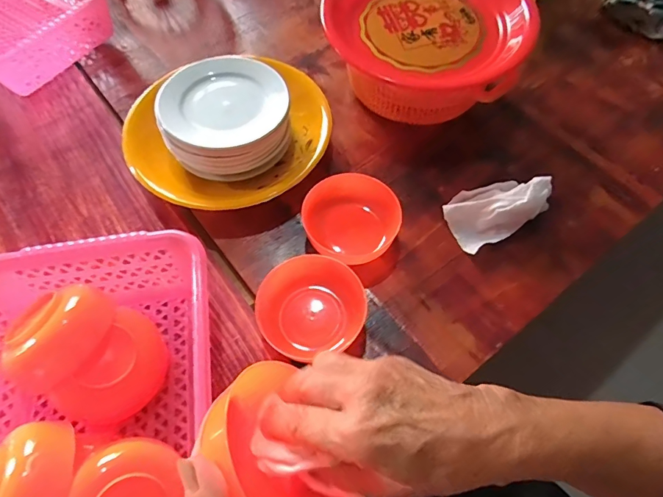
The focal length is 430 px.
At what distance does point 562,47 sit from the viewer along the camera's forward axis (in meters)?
0.673

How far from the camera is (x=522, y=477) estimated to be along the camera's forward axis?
21.7cm

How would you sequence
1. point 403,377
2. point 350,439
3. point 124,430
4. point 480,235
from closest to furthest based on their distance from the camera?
point 350,439, point 403,377, point 124,430, point 480,235

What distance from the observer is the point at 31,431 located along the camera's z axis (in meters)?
0.334

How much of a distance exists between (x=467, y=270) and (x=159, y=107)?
382 mm

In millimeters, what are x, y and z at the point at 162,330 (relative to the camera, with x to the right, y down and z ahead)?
(-172, 83, 433)

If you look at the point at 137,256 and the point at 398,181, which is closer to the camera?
the point at 137,256

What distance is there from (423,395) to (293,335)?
21.2cm

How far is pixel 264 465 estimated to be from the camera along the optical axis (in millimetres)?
251

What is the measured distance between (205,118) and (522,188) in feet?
1.175

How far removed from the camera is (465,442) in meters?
0.211

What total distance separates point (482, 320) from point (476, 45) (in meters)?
0.338

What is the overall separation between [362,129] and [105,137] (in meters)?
0.334

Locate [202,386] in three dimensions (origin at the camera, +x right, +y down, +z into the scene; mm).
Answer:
(-103, 110, 340)

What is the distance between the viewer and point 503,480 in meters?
0.214

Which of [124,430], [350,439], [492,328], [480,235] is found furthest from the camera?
[480,235]

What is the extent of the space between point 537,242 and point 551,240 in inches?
0.69

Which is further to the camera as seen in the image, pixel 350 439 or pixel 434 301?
pixel 434 301

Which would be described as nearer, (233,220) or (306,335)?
(306,335)

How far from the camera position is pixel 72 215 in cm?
50.2

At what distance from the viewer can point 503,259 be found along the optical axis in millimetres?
466

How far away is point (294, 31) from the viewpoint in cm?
66.9

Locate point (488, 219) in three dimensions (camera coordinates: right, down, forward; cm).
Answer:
(17.3, -3.2, 47.0)
